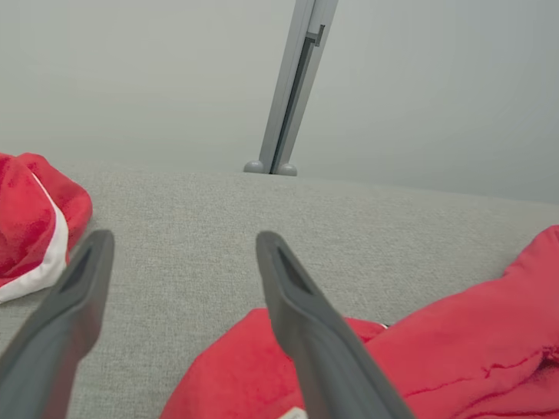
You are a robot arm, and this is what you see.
Measured from the camera, the surface at 497,130 is 86 cm away.
As the crow flies, the surface at 425,36 to the surface at 332,336 is 76 cm.
Seen from the camera, of the surface at 415,115 and the surface at 517,343 the further one is the surface at 415,115.
The distance from the camera to the surface at 425,36 is 72 cm.
The surface at 415,115 lies at a distance from the surface at 497,130 of about 18 cm.
